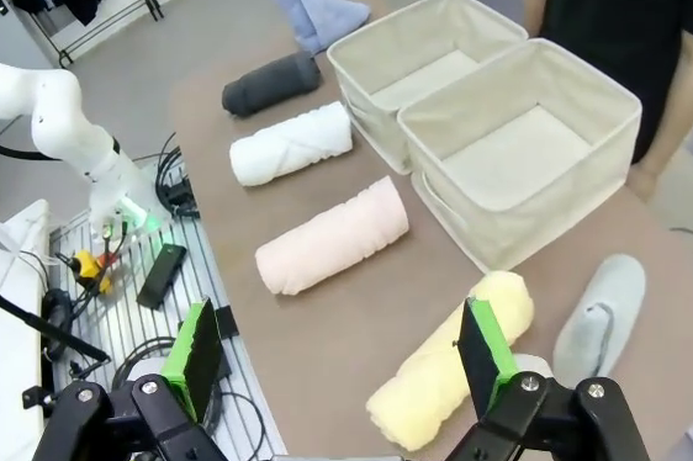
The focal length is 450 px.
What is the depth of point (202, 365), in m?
0.122
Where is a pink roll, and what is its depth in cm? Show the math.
Pixel: (352, 231)
Opposite edges: (263, 280), (401, 203)
Size in pixels = √((401 − 263)² + (280 − 203)²) = 158 px
Actual size ≈ 21.0 cm
Distance = focal length × actual size ÷ size in pixels = 450 × 21.0 ÷ 158 = 59.8 cm
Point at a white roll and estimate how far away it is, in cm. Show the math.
Pixel: (317, 136)
Opposite edges: (232, 168), (350, 122)
Size in pixels = √((350 − 232)² + (168 − 122)²) = 127 px
Actual size ≈ 21.1 cm
Distance = focal length × actual size ÷ size in pixels = 450 × 21.1 ÷ 127 = 74.8 cm
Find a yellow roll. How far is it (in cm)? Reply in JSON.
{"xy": [410, 407], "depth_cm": 42.0}
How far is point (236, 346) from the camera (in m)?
0.757
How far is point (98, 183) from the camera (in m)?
0.921
